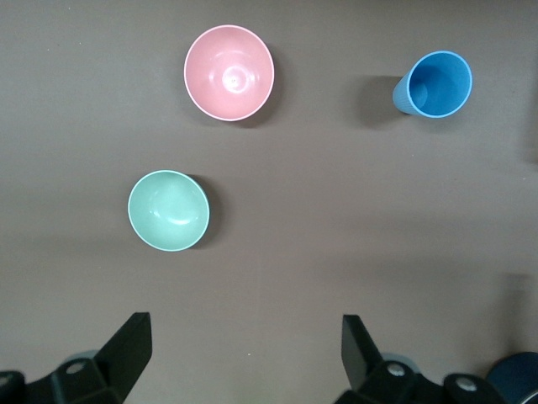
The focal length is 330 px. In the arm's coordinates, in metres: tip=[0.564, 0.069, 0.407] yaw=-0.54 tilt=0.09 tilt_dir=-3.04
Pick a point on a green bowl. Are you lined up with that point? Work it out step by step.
Green bowl: pixel (169, 205)
Spot straight below the gripper: (278, 198)
Offset right in the picture ≈ -0.195 m
Offset up in the picture ≈ -0.012 m
Picture right, in the arm's axes = (cos(yaw), sin(yaw)) = (cos(-0.54), sin(-0.54)) = (0.858, -0.514)
Picture up, in the arm's axes = (-sin(yaw), cos(yaw)) = (0.514, 0.858)
Move = offset right × picture right + offset up × picture up = -0.195 × (0.858, -0.514) + (-0.012) × (0.514, 0.858) = (-0.173, 0.090) m
New position = tip + move = (0.564, 0.069) + (-0.173, 0.090) = (0.391, 0.159) m
Length of the move = √((-0.173)² + 0.090²) = 0.195 m
Lined up (within 0.02 m)? 0.195 ≥ 0.02, so no
